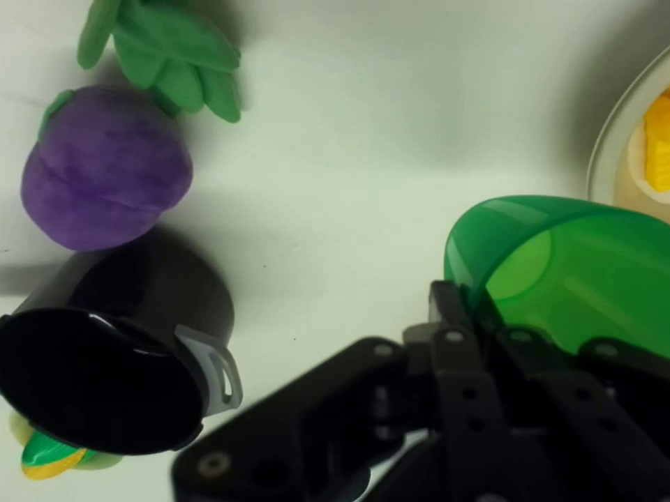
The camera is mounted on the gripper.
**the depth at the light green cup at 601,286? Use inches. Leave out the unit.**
7.5

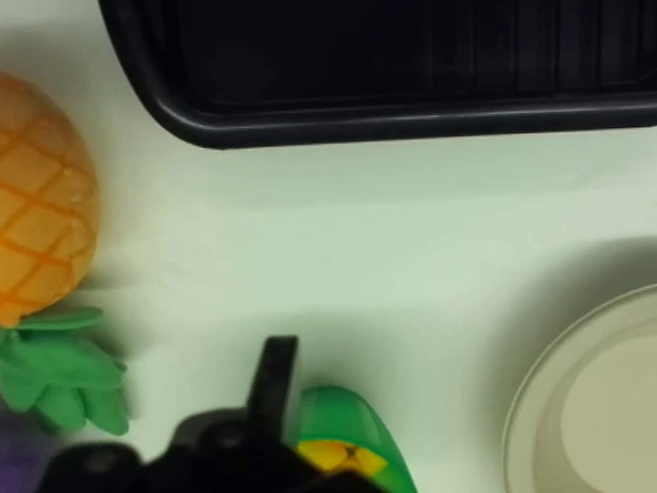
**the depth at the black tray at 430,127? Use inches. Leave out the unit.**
11.9

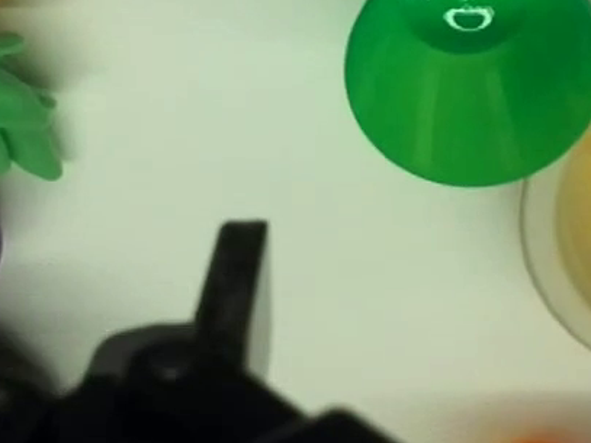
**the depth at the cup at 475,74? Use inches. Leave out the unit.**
12.9

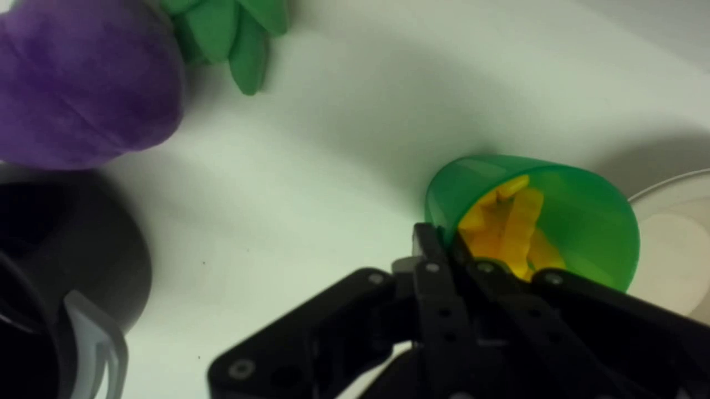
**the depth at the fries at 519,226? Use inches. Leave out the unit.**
7.8

